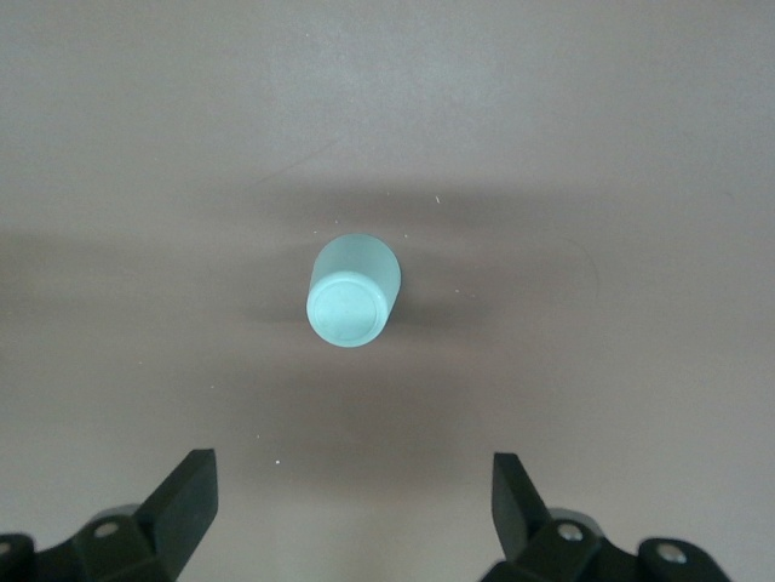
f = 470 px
Prompt: Work out how much the end effector should move sideways and vertically to point at the light blue cup located at (356, 273). Tell me briefly.
Response: The move is 1 cm to the left and 5 cm up.

Prompt: How deep is the light blue cup located at (356, 273) relative to the fingertips, in the gripper's pointing direction? Tell me briefly.
Response: 16 cm along the approach axis.

